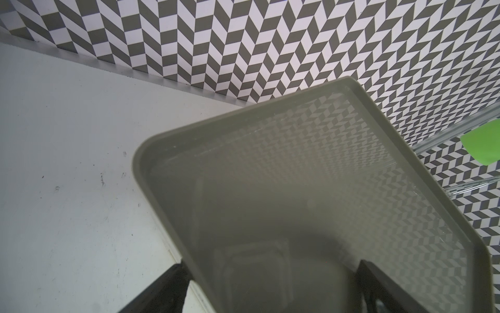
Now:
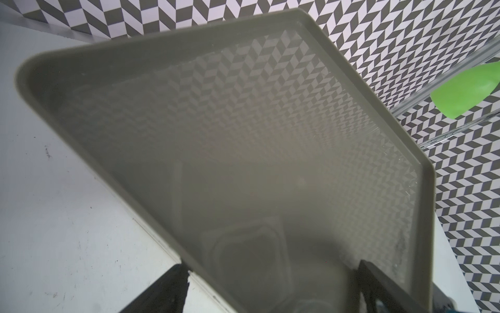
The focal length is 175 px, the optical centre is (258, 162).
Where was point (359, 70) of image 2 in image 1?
[384, 109]
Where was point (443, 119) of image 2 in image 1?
[471, 160]
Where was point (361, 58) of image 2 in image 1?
[387, 99]
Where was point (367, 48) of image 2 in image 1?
[394, 91]
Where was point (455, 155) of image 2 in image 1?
[487, 199]
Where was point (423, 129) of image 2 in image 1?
[450, 169]
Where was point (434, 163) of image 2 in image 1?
[462, 205]
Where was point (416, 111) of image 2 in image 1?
[441, 150]
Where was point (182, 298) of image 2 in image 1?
on the gripper
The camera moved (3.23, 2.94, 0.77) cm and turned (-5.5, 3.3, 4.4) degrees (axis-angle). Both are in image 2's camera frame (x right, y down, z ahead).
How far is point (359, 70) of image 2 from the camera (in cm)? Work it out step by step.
Same point in image 1: (384, 109)
Lens distortion: small, but non-square pixels can throw off triangulation
Depth ≈ 50.6 cm
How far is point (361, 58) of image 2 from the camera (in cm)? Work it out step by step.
Same point in image 1: (387, 99)
Lens distortion: small, but non-square pixels can throw off triangulation
Depth ≈ 46.6 cm
